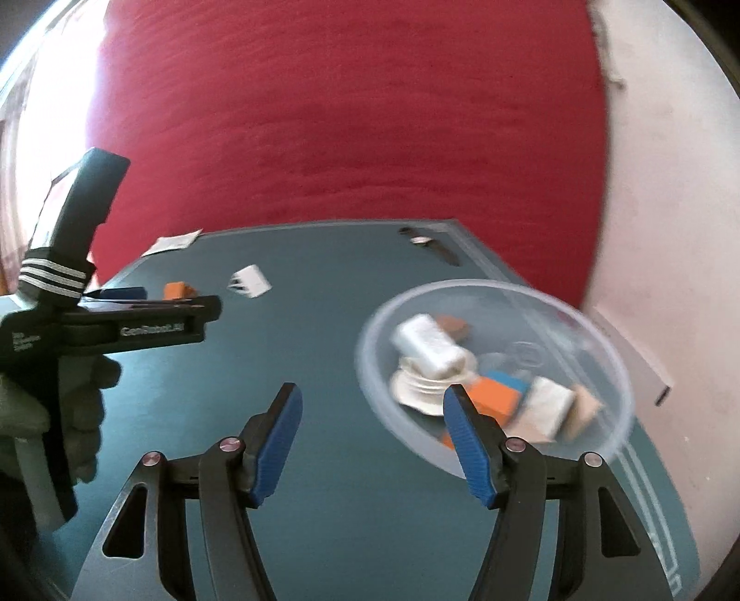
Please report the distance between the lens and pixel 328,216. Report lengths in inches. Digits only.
24.8
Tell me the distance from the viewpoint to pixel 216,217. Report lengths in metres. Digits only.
0.613
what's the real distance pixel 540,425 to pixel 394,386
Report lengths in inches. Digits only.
4.2
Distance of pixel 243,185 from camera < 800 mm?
yes
